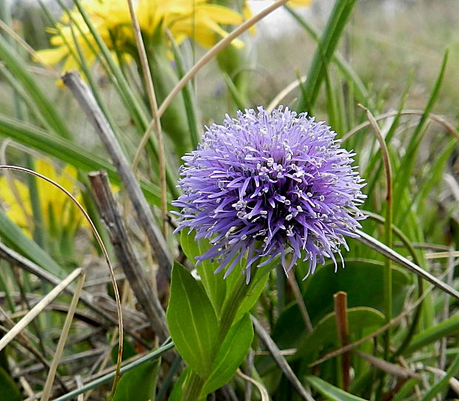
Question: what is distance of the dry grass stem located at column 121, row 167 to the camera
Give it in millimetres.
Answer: 107 mm.

